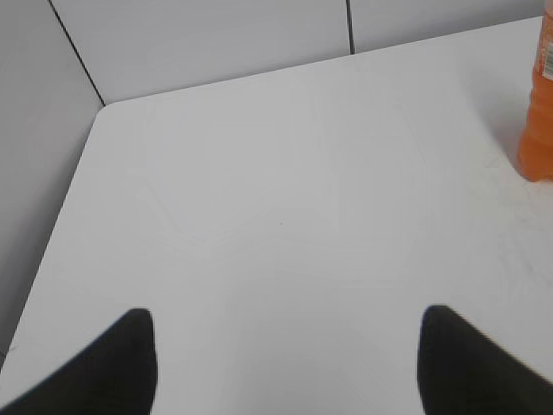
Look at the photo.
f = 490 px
### Guess how far the spot at column 15, row 98 is from the lens. Measure in centimeters. Round it.
56 centimetres or so.

### How far away does the spot at column 234, row 166 sit from the point where this was shot? Measure in centimeters. Round it.
Its depth is about 56 centimetres.

### Camera distance of the spot at column 488, row 74? Measure in centimeters. Round it.
Around 59 centimetres.

### Relative to the camera, is the spot at column 543, row 242 nearer than the spot at column 287, row 148?
yes

### Give me the range from the camera to the spot at column 543, row 198. Measure in centimeters. Round it.
44 centimetres from the camera.

